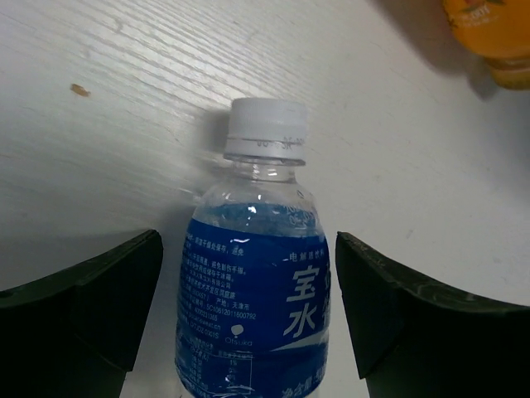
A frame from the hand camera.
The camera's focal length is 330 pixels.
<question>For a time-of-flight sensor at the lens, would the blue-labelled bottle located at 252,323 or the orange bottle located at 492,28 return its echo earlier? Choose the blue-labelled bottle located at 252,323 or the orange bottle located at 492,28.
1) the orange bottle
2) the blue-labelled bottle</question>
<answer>2</answer>
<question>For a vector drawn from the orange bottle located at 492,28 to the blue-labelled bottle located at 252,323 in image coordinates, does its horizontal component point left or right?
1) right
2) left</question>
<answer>2</answer>
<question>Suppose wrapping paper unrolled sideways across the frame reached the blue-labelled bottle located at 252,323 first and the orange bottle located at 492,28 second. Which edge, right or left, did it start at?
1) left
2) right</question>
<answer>1</answer>
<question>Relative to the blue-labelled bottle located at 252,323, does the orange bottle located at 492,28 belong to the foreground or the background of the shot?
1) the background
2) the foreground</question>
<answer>1</answer>
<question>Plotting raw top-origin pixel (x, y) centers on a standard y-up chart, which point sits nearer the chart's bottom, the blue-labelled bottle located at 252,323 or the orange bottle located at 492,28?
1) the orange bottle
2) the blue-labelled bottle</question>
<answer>1</answer>
